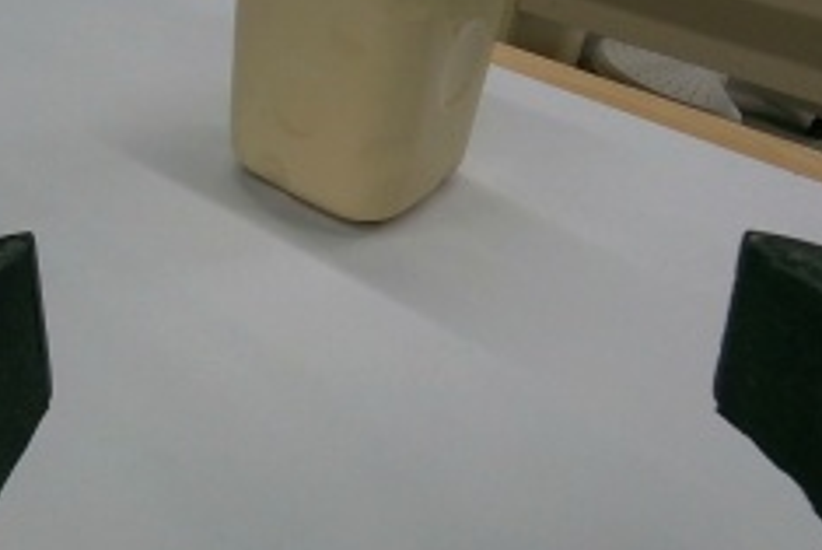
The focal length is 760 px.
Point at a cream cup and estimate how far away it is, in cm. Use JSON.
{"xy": [369, 43], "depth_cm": 24.7}
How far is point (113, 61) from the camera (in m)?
0.399
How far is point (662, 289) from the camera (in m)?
0.282
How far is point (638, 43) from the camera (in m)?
1.419
